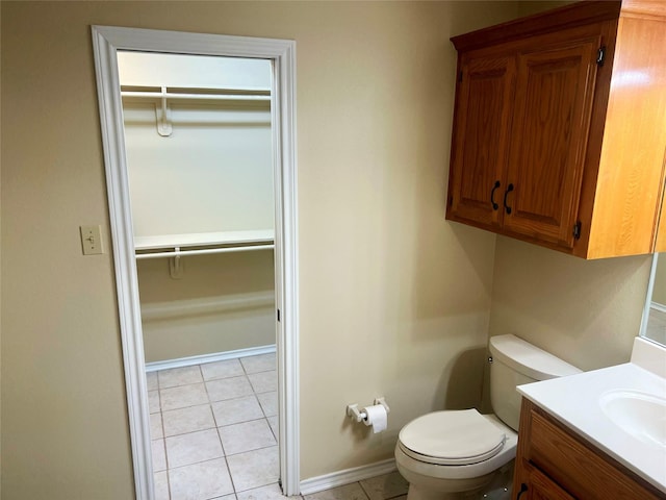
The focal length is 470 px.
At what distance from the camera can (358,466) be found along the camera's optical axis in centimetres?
236

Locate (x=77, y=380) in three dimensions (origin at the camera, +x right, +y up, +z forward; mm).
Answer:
(-991, -507, 1812)

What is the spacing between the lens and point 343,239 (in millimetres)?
2055

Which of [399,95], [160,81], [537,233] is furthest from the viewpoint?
[160,81]

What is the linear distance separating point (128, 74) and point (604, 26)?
8.42 feet

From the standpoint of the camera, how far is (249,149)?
3.25 meters

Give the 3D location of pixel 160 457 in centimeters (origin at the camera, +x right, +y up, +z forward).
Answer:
(-93, -112, 251)

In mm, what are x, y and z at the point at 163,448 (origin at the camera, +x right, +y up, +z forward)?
(-938, -1100, 2592)

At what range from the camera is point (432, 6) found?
1951 millimetres

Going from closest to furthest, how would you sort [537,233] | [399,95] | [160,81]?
[537,233], [399,95], [160,81]

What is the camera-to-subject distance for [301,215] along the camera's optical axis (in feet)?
6.41

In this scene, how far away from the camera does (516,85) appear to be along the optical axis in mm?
1722

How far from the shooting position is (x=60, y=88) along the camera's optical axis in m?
1.56

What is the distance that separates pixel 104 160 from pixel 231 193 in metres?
1.62

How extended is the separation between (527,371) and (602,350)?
292mm

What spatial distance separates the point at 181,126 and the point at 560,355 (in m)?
2.55

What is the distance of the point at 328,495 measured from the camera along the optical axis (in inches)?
89.5

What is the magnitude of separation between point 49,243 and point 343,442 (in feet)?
5.16

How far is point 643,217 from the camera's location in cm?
155

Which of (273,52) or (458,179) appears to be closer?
(273,52)

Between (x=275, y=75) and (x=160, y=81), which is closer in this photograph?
(x=275, y=75)

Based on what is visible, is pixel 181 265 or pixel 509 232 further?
pixel 181 265

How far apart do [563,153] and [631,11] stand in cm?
43
